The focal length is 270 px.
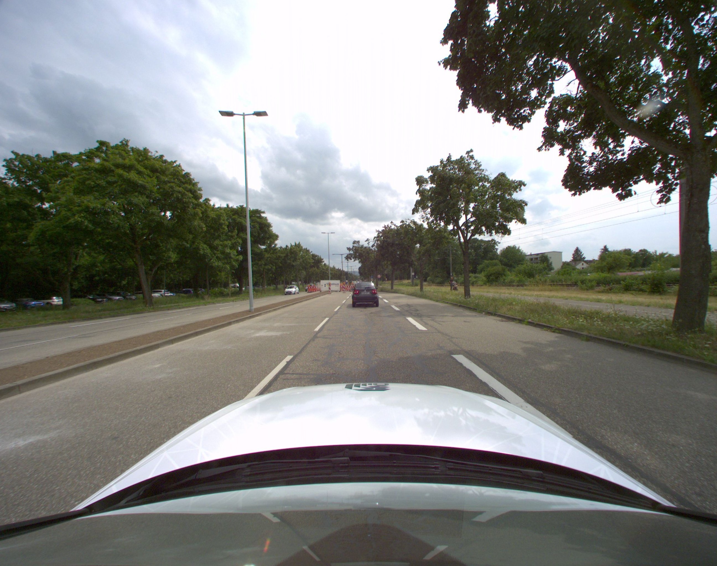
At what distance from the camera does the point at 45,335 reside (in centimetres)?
1002

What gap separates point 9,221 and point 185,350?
28809 millimetres

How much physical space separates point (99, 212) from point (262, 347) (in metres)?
17.0

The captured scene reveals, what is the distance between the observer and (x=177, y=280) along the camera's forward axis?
2145 inches

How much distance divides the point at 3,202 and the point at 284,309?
23.9 meters

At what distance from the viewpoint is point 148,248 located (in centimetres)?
2365

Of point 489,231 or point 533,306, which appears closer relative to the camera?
point 533,306

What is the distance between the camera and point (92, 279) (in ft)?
146

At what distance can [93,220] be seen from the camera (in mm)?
15763

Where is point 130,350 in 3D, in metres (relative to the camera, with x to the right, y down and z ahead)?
(-5.01, 1.47, 5.77)

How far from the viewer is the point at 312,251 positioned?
72.1 m

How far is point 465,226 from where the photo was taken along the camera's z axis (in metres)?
15.7

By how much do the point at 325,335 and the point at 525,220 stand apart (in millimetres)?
14198

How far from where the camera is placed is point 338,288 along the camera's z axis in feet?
154

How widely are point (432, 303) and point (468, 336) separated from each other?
436 inches

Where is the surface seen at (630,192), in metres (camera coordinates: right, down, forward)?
(7.99, -2.62, 8.02)

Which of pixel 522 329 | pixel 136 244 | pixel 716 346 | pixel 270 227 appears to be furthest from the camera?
pixel 270 227

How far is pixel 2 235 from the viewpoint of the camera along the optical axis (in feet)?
74.0

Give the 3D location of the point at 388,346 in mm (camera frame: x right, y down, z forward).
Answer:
(619, 1560, 6558)

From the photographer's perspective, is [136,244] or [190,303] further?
[190,303]

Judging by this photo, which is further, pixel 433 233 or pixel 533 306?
pixel 433 233

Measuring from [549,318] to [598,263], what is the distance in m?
48.7

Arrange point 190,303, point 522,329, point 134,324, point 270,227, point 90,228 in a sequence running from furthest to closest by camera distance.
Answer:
point 270,227 → point 190,303 → point 90,228 → point 134,324 → point 522,329
